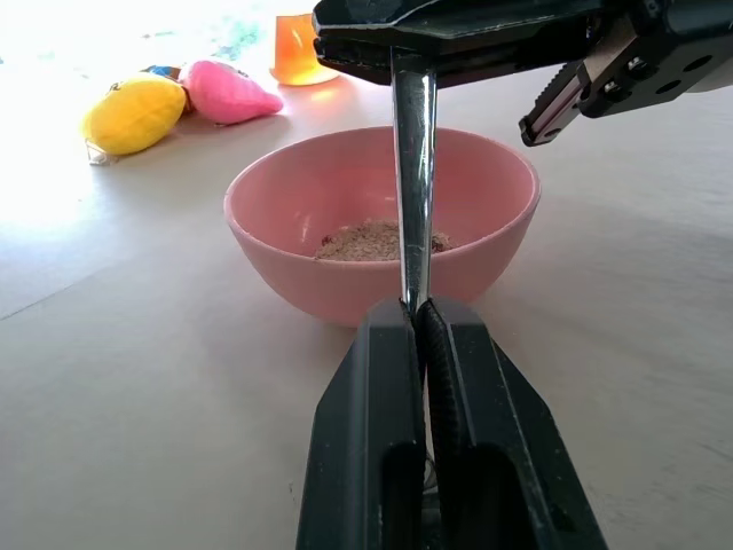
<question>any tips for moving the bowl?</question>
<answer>keep it level and move it slowly so the crumbly stuff inside doesn't spill.</answer>
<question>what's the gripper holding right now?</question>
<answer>it's gripping a thin, shiny metal utensil or rod.</answer>
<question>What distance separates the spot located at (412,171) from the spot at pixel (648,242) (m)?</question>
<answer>Approx. 0.194 m</answer>
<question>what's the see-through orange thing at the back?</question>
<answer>looks like a plastic cup</answer>
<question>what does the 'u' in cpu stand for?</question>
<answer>unit</answer>
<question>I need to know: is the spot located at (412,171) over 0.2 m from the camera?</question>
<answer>Nope</answer>
